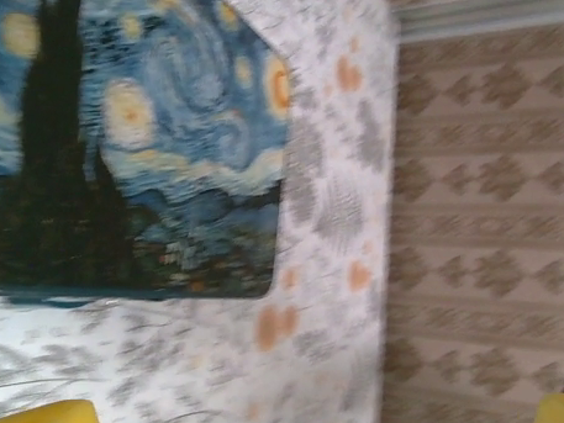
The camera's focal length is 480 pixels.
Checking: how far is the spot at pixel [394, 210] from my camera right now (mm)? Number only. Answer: 767
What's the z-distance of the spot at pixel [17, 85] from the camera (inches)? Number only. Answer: 5.2
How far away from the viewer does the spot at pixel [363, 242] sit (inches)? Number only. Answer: 24.4
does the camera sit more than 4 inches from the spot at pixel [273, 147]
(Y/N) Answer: Y
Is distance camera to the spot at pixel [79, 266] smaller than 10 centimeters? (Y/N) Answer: N
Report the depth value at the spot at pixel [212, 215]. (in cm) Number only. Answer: 20.6
